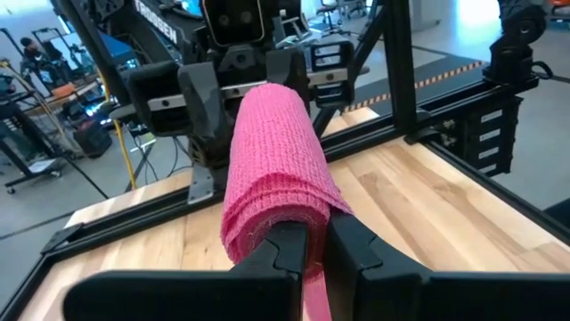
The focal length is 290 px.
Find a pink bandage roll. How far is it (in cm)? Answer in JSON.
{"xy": [281, 190], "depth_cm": 8.7}
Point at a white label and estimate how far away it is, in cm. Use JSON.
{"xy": [153, 16], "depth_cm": 37.4}
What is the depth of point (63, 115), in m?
3.747
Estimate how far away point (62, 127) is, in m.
3.740
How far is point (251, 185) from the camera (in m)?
0.090
